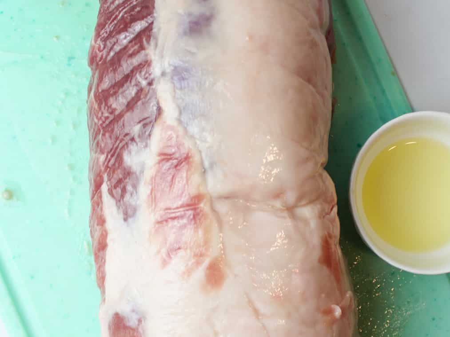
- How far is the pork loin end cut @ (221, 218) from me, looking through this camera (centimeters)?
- About 41.8 centimeters from the camera.
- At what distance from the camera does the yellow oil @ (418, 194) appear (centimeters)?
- 50.6 centimeters from the camera.
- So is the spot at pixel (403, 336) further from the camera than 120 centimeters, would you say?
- no
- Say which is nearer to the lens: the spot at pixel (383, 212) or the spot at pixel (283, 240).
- I'd say the spot at pixel (283, 240).
